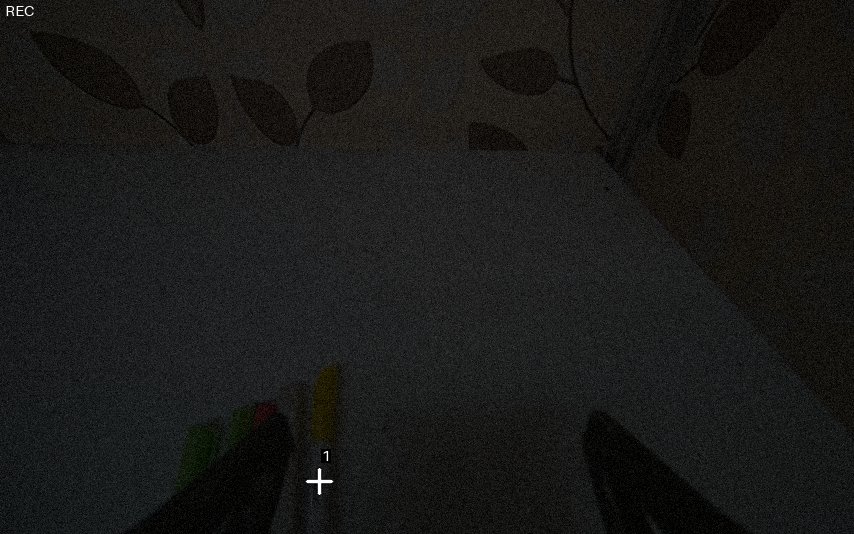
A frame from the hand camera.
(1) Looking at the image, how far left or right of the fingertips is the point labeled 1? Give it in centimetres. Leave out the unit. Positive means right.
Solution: -6.1
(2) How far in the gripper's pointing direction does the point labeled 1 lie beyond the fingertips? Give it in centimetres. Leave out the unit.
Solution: 3.2
